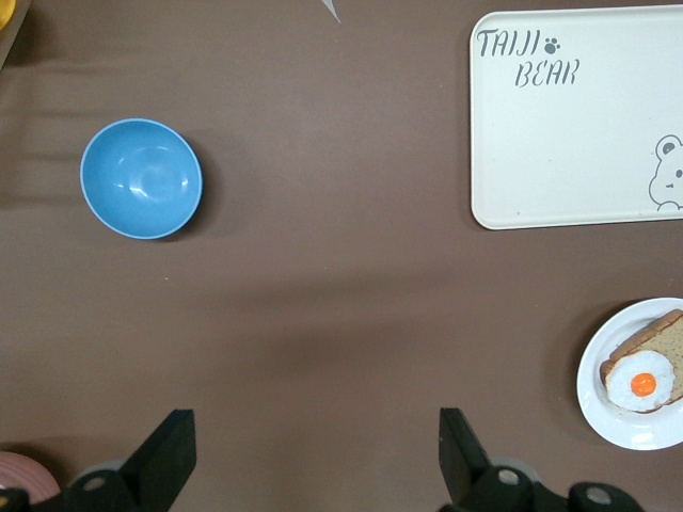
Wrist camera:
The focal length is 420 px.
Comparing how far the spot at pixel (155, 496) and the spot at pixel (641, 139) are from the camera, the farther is the spot at pixel (641, 139).
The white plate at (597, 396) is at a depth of 57.2 cm.
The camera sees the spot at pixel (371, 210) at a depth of 53.2 cm.
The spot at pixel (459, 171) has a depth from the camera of 53.0 cm.
